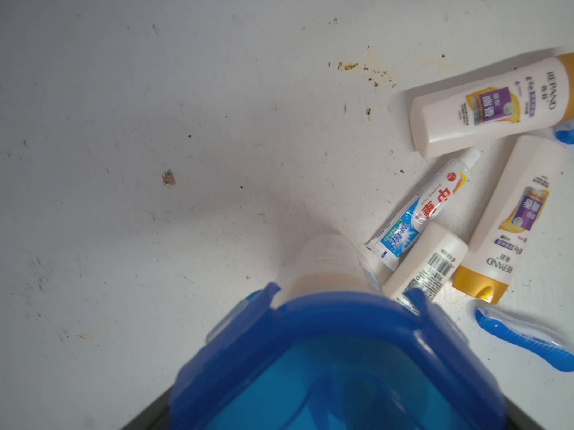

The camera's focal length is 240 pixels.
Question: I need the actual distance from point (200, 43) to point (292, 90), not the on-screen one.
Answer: Roughly 74 millimeters in a straight line.

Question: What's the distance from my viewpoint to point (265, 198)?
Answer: Point (265, 198) sits about 199 millimeters away.

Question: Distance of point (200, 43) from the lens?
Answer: Estimated at 195 millimeters.

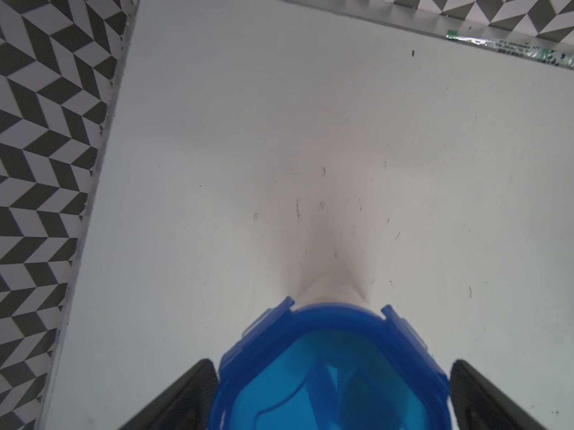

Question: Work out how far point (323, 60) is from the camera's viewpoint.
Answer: Approximately 255 millimeters.

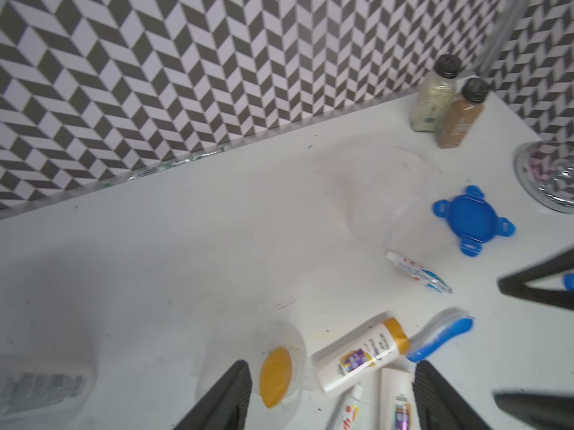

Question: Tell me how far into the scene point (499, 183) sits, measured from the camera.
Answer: About 392 millimeters.

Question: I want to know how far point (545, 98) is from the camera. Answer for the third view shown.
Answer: About 467 millimeters.

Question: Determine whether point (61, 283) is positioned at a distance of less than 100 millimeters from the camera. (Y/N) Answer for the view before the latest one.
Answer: N.

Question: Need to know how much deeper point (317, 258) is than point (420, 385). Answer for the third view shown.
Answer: Looks like 280 millimeters.

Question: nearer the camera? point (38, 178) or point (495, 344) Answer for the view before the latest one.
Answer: It looks like point (495, 344) is nearer.

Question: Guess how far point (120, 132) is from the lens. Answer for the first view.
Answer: That's 210 millimeters.

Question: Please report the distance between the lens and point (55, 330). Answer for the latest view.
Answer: 342 millimeters from the camera.

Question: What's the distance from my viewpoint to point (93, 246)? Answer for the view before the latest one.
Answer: Point (93, 246) sits about 286 millimeters away.

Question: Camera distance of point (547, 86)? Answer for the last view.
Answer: It's 459 millimeters away.

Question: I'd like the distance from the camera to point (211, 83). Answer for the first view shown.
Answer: 196 millimeters from the camera.

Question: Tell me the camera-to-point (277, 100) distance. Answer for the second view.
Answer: 259 millimeters or so.

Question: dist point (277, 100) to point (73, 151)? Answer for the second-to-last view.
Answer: Estimated: 210 millimeters.

